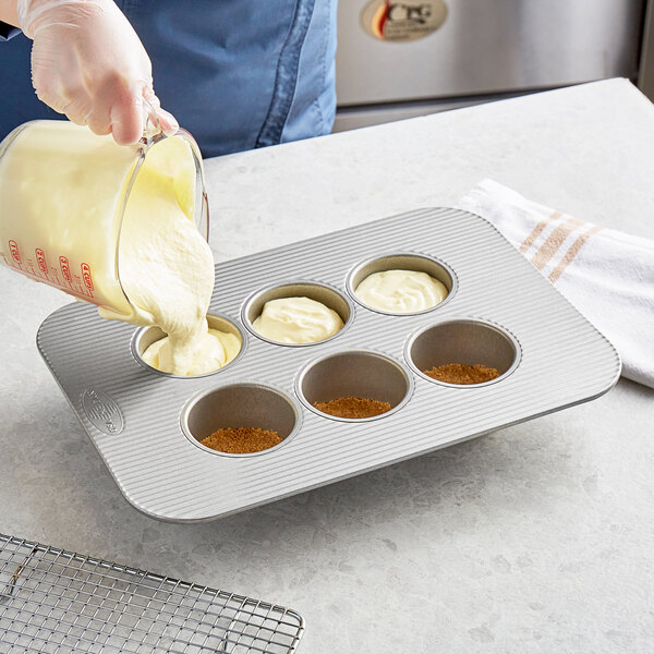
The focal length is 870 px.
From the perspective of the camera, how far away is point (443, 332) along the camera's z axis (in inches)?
42.8

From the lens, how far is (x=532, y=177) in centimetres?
148

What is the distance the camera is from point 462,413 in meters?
0.92

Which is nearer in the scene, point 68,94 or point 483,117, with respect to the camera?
point 68,94

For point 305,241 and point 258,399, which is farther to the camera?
point 305,241

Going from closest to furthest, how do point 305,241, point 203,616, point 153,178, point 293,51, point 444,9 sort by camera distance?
1. point 203,616
2. point 153,178
3. point 305,241
4. point 293,51
5. point 444,9

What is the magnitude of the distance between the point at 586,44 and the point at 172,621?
2.19 metres

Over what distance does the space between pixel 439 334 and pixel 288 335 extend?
0.19 meters

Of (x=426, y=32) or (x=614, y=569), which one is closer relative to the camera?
(x=614, y=569)

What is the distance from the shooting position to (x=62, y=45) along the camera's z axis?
884 millimetres

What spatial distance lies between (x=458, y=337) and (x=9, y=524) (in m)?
0.57

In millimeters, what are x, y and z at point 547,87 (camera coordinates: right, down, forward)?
(655, -710, 2574)

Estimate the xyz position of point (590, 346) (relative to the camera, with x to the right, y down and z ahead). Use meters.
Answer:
(0.31, 0.02, 1.01)

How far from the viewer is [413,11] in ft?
7.77

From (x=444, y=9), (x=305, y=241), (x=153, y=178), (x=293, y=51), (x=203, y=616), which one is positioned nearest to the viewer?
(x=203, y=616)

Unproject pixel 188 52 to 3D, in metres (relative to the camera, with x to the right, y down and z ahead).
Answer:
(-0.23, -0.46, 1.44)

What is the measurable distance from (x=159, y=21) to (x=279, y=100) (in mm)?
266

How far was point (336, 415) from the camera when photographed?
1.03 m

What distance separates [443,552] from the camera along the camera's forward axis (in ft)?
2.89

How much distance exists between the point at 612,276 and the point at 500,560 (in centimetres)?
52

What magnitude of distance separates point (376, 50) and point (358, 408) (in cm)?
161

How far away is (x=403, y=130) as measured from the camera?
1609mm

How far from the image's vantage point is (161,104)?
148cm
